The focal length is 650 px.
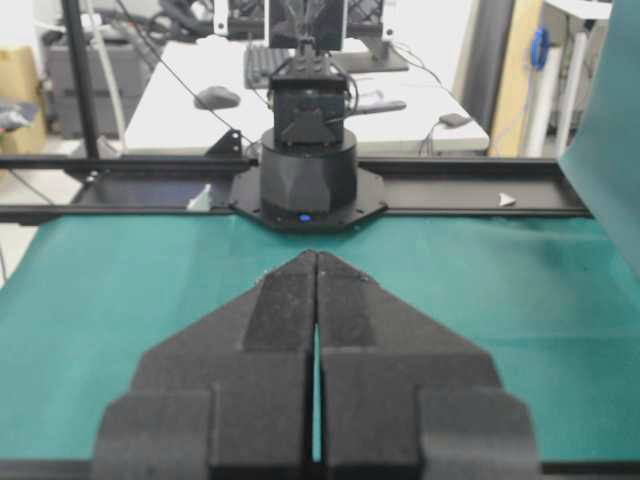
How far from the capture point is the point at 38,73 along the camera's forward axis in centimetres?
349.3

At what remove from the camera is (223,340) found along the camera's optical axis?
0.322 ft

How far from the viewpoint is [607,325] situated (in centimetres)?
64.2

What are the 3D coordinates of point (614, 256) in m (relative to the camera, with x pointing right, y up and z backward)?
(0.348, -0.008, -0.757)

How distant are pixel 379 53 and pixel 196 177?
2.557ft

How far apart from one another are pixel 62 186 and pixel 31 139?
263.9cm

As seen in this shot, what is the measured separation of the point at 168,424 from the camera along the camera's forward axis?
79 mm

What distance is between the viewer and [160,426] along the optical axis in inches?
3.11

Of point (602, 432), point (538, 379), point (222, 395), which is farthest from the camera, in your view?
point (538, 379)

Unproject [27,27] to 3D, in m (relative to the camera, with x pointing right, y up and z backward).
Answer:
(-1.530, 1.179, -3.441)

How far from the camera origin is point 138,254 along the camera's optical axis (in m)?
0.74

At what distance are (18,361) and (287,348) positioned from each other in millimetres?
549

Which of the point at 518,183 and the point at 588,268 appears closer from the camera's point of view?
the point at 588,268

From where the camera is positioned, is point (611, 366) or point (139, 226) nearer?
point (611, 366)

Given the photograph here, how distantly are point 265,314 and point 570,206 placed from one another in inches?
33.07

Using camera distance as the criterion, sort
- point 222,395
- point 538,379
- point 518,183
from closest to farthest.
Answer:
point 222,395 < point 538,379 < point 518,183

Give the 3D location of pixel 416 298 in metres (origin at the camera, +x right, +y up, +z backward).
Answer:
(0.104, -0.051, -0.675)

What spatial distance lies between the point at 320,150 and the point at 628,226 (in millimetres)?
348

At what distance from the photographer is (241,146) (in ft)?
3.20

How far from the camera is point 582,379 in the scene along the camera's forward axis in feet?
1.88

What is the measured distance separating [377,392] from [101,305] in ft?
1.99

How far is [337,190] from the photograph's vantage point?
0.80 m

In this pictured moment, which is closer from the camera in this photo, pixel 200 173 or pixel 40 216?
pixel 40 216
